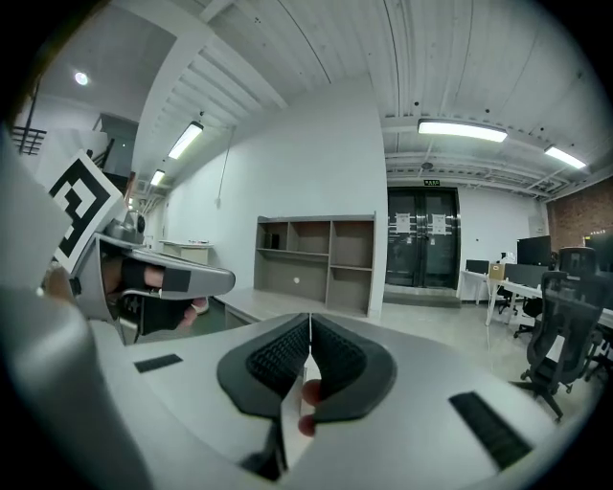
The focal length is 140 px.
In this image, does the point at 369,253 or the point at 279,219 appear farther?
the point at 279,219

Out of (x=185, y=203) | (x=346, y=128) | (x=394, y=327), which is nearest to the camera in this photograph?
(x=346, y=128)

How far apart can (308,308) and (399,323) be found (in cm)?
184.2

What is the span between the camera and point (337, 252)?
3.082 ft

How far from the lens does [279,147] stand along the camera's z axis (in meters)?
1.264

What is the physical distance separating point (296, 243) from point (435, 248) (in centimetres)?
333.2

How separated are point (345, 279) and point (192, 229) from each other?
2.530 meters

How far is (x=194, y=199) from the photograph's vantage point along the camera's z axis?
2.083 m

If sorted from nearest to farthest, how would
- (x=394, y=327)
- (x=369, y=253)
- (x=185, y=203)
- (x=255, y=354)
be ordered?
1. (x=255, y=354)
2. (x=369, y=253)
3. (x=394, y=327)
4. (x=185, y=203)

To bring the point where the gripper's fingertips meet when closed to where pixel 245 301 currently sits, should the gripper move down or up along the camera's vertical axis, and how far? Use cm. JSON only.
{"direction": "down", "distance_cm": 31.0}

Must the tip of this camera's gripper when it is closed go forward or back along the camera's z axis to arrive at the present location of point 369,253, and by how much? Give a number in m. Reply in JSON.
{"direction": "forward", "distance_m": 0.740}

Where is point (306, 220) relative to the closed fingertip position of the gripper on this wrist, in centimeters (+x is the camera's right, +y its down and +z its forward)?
(-0.8, -20.1, 80.9)

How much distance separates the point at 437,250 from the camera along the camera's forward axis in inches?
103.68

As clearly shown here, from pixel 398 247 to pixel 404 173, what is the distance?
1.652 m

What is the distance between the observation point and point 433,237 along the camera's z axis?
2686mm

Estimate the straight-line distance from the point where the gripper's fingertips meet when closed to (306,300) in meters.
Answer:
0.919

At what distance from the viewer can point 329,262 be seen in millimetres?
835

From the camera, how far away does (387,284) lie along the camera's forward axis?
10.055ft

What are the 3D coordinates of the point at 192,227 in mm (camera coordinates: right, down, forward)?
(-1942, -276, 2034)

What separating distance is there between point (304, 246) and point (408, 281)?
3.084 m

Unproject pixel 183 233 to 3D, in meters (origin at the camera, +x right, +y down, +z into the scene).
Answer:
(-2.385, -0.186, 2.238)

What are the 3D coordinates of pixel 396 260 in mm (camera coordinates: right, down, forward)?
(2025, 398, 3084)

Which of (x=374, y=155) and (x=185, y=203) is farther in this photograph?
(x=185, y=203)

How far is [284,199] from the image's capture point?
1.179 m

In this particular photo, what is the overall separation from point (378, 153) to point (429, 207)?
2.957 m

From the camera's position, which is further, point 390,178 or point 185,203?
point 390,178

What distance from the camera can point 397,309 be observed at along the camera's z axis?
90.80 inches
